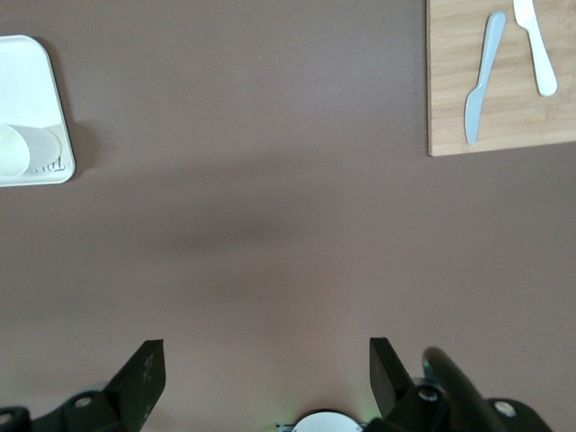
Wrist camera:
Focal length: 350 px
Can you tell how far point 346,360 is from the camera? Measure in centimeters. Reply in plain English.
Somewhere near 64.9 cm.
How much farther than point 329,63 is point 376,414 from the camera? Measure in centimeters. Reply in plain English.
The gap is 17.8 cm.
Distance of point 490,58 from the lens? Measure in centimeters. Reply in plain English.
About 48.1 cm from the camera.
